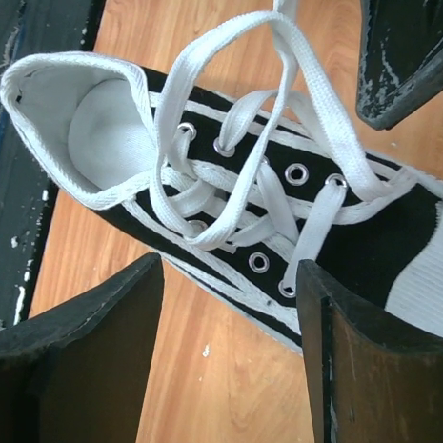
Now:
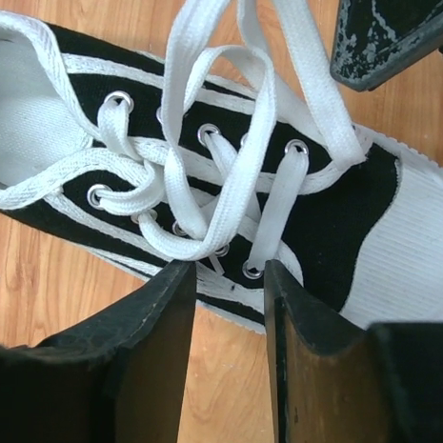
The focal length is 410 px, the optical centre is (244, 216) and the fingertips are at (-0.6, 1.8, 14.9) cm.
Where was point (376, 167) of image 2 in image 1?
[416, 206]
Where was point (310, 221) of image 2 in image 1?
[346, 251]
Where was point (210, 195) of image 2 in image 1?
[255, 216]
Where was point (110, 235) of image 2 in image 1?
[169, 240]
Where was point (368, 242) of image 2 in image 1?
[402, 278]
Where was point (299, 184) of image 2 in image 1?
[334, 214]
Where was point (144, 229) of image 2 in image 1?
[195, 237]
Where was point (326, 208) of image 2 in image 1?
[364, 241]
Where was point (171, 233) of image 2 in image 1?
[218, 244]
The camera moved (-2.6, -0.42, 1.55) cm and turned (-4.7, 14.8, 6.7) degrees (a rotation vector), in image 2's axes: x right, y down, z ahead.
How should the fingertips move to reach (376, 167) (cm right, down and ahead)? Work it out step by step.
In image 1: (416, 206)
Lens distortion: small
Corrected for the turn = (416, 206) rotated by (4.7, -14.8, -6.7) degrees = (298, 161)
Shift in x = 298 − 376 = -78 px
Pixels from centre = 298 − 244 = 54 px
Depth = (focal length × move right − pixels from centre × move ahead) / shift = (410 × (-2.6) − 54 × 1.55) / (-78) = (-1066 − 83.7) / (-78) = -1149.7 / (-78) = 14.7 cm
Right of the camera = (x − centre x) × depth / focal length = (376 − 244) × 14.7 / 410 = 4.7 cm
Down from the camera = (y − centre y) × depth / focal length = (167 − 216) × 14.7 / 410 = -1.8 cm
Offset = (right, down, depth) − fingertips = (4.7, -1.8, 14.7) − (-0.6, 1.8, 14.9) = (5.3, -3.6, -0.2) cm
Is that point where the fingertips would close? no
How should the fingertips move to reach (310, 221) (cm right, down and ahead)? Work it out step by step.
In image 1: (346, 251)
Lens distortion: small
Corrected for the turn = (346, 251) rotated by (4.7, -14.8, -6.7) degrees = (239, 211)
Shift in x = 239 − 310 = -71 px
Pixels from centre = 239 − 244 = -5 px
Depth = (focal length × move right − pixels from centre × move ahead) / shift = (410 × (-2.6) − (-5) × 1.55) / (-71) = (-1066 − (-7.75)) / (-71) = -1058.25 / (-71) = 14.9 cm
Right of the camera = (x − centre x) × depth / focal length = (310 − 244) × 14.9 / 410 = 2.4 cm
Down from the camera = (y − centre y) × depth / focal length = (221 − 216) × 14.9 / 410 = 0.2 cm
Offset = (right, down, depth) − fingertips = (2.4, 0.2, 14.9) − (-0.6, 1.8, 14.9) = (3.0, -1.6, 0.0) cm
Is that point where the fingertips would close? maybe
